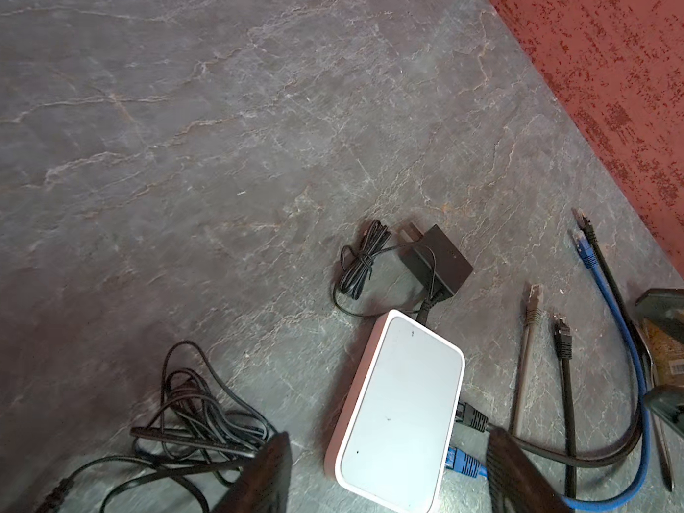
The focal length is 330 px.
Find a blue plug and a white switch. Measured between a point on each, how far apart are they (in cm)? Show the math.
Blue plug: at (463, 463), depth ≈ 22.6 cm
White switch: at (403, 410), depth ≈ 21.1 cm
Difference across the image ≈ 5.8 cm
Depth difference = 22.6 − 21.1 = 1.5 cm
Total distance = √(difference across the image² + depth difference²) = √(5.8² + 1.5²) = 6.0 cm
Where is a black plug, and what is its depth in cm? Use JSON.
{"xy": [474, 418], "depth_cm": 25.8}
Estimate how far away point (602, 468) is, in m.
0.301
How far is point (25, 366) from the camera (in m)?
0.158
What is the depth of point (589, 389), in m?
0.330
